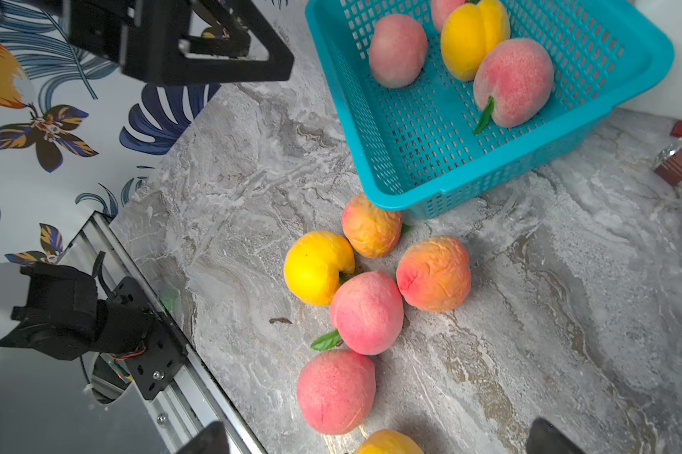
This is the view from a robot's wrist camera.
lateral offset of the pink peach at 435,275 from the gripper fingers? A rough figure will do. About 2 in right.
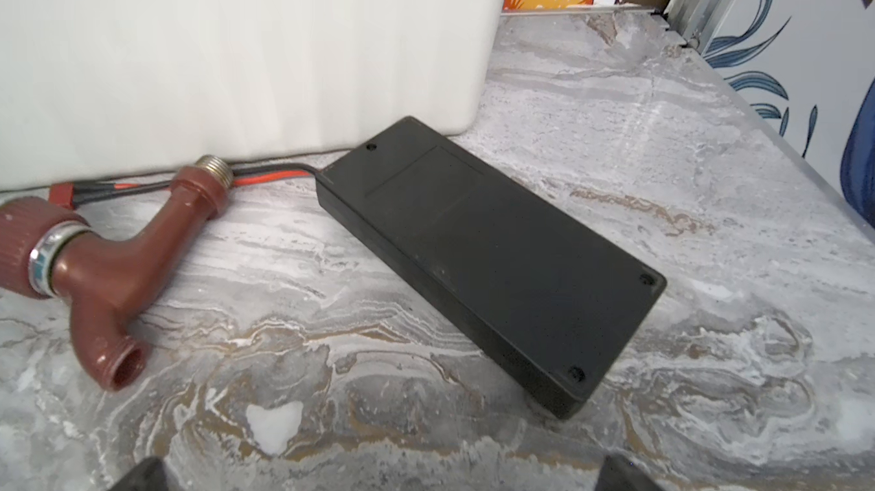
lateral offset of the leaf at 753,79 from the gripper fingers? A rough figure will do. About 12 in right.
